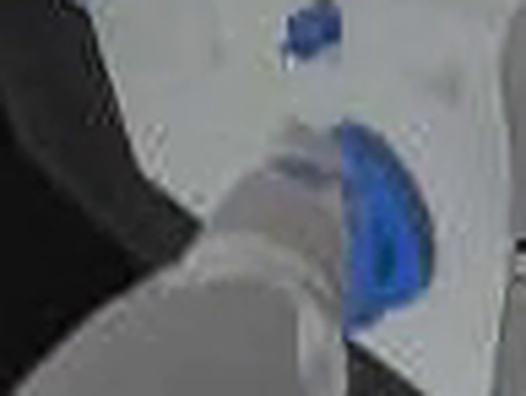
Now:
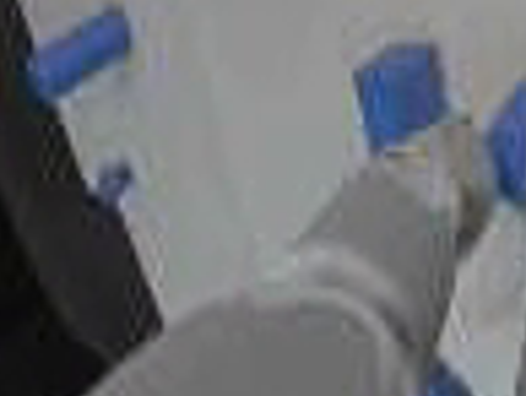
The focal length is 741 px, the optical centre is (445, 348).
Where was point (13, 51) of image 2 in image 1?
out of view
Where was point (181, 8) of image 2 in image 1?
out of view
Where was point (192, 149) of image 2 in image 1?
out of view
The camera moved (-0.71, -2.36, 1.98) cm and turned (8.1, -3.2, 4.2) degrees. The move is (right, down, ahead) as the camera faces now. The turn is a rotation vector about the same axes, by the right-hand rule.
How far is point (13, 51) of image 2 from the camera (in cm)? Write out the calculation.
Same point in image 1: out of view, so can't triangulate
Depth by eye ≈ 43.3 cm
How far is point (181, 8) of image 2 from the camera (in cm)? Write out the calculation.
Same point in image 1: out of view, so can't triangulate
Depth by eye ≈ 23.3 cm
